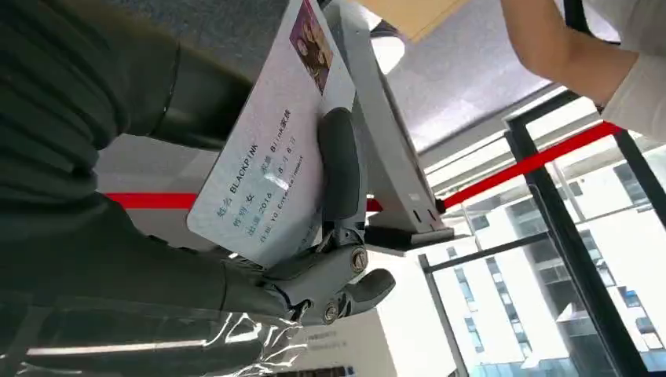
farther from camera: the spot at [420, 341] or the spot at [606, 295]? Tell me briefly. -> My answer is the spot at [420, 341].
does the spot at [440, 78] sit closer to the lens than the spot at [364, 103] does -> Nope
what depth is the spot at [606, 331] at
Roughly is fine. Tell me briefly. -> Looks like 9 ft.
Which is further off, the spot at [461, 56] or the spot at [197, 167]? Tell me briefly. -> The spot at [197, 167] is further.
